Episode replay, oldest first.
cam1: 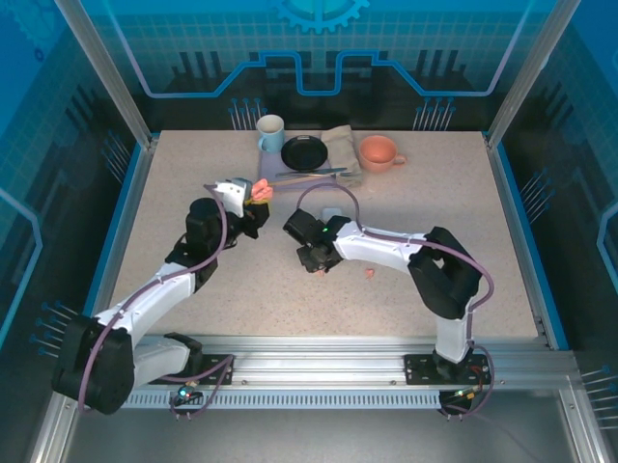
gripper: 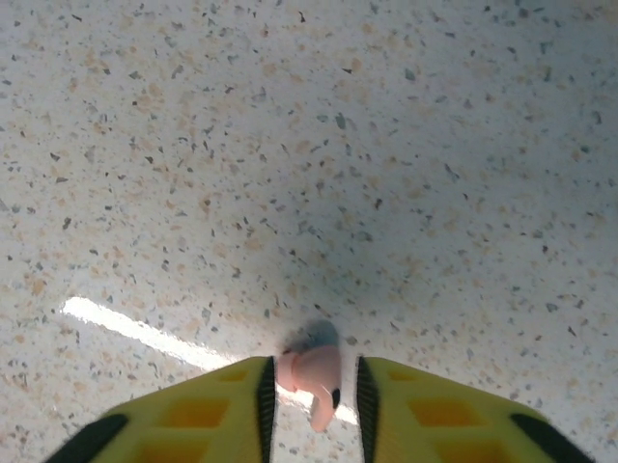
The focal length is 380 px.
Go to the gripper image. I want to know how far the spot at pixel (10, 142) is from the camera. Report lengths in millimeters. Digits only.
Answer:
121
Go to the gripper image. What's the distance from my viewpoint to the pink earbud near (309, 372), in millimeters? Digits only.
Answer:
119
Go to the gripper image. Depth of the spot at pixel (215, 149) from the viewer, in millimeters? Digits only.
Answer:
123
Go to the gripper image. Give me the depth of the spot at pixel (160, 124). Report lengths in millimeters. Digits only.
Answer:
121
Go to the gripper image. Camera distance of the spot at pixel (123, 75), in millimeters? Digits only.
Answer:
119
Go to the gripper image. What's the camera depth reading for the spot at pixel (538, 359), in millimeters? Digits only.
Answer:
133
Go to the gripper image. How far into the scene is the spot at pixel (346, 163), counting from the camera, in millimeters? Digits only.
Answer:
124
